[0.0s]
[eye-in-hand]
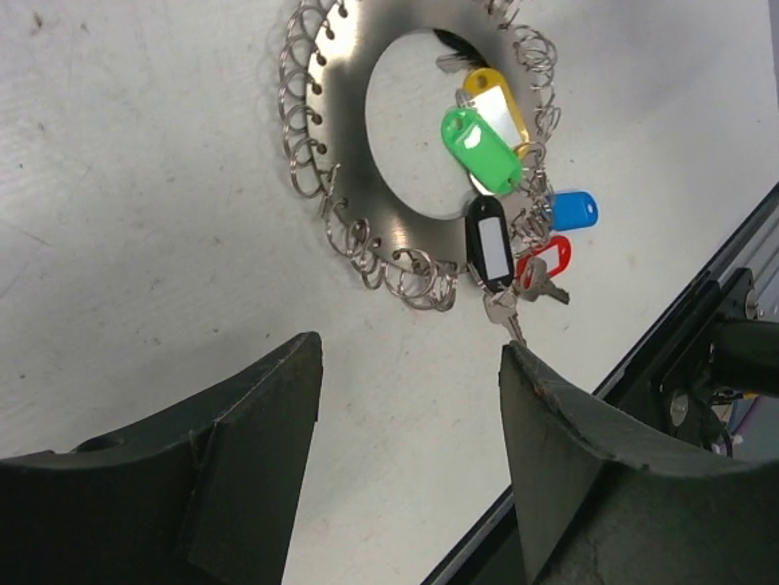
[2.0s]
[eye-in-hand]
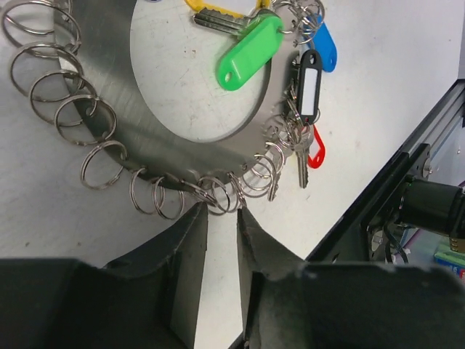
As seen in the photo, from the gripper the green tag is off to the right.
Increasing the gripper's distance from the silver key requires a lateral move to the left.
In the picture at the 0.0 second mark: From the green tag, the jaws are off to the left as seen in the photo.
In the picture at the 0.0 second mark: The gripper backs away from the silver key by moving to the left.
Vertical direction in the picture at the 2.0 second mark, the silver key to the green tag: up.
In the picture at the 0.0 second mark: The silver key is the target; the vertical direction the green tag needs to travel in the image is down.
